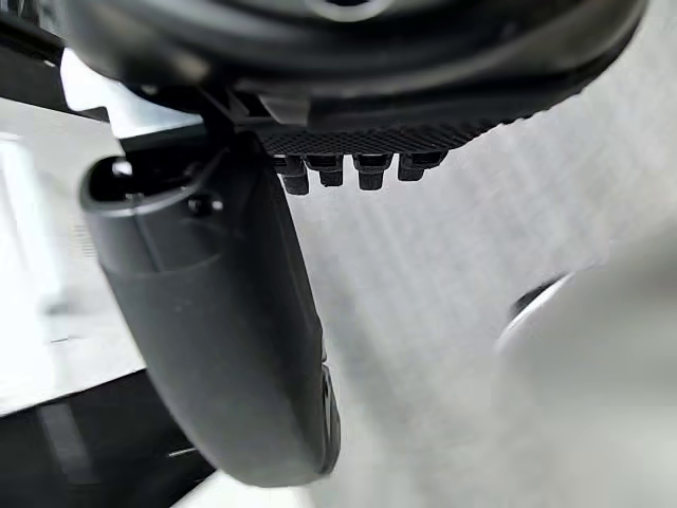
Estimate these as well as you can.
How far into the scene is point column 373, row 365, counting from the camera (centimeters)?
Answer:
Approx. 76 cm.
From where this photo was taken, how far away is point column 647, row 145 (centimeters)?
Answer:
Approx. 54 cm.
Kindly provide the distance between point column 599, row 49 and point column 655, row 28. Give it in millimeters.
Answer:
Approx. 787 mm.
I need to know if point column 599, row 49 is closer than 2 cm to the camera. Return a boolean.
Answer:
False
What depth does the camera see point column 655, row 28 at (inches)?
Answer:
Approx. 21 in.
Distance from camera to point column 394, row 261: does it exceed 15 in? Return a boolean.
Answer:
True
